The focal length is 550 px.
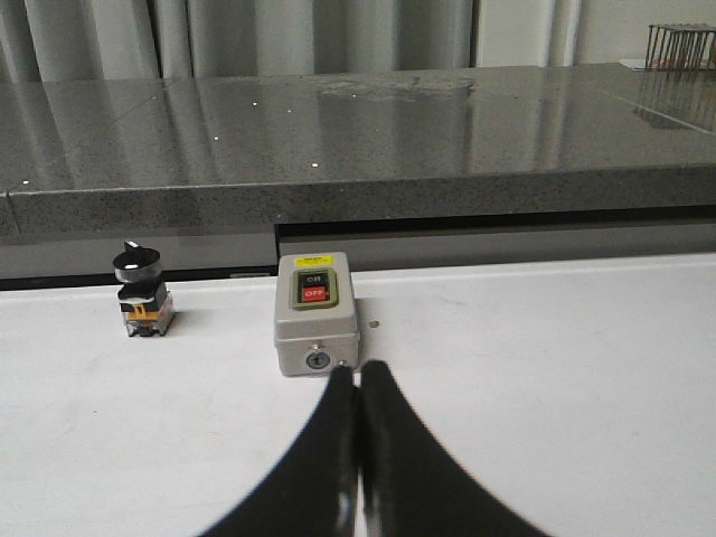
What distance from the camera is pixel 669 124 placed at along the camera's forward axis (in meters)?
0.644

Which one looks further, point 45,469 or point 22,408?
point 22,408

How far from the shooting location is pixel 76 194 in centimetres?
47.8

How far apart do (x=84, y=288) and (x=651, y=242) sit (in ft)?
1.808

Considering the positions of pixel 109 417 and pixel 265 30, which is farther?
pixel 265 30

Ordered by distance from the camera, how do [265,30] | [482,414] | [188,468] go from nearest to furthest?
[188,468] → [482,414] → [265,30]

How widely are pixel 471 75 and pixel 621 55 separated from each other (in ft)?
1.115

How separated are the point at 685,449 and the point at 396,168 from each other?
316 millimetres

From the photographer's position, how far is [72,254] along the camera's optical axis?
51.5 cm

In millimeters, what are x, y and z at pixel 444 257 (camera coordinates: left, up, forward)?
(-90, -2, 549)

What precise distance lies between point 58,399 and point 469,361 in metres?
0.292

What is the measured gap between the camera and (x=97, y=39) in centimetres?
100.2

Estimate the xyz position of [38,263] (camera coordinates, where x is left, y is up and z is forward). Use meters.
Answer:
(0.295, -0.007, 0.518)

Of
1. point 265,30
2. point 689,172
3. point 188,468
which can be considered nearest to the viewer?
point 188,468

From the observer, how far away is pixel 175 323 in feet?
1.522

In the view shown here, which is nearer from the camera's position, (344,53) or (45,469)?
(45,469)

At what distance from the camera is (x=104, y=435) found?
35.3 centimetres

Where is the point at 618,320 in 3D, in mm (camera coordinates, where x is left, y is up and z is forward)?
(-217, -53, 456)

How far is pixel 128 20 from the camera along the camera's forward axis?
0.970m

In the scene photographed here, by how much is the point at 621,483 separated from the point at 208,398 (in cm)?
26.1

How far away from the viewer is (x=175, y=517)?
0.299 meters

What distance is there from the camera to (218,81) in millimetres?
997
